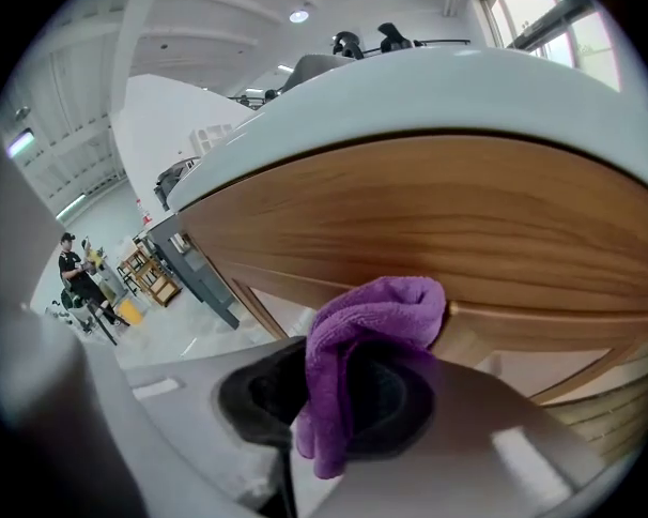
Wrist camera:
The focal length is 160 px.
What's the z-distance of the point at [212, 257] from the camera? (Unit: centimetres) Roughly 21.0 centimetres
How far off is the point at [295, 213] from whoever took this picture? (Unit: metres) Roughly 0.096 metres
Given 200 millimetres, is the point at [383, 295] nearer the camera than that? Yes
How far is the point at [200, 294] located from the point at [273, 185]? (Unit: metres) Roughly 0.980 metres
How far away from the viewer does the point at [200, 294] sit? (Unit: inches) Roughly 30.5 inches
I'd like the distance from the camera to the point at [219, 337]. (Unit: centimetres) Roughly 94.2 centimetres
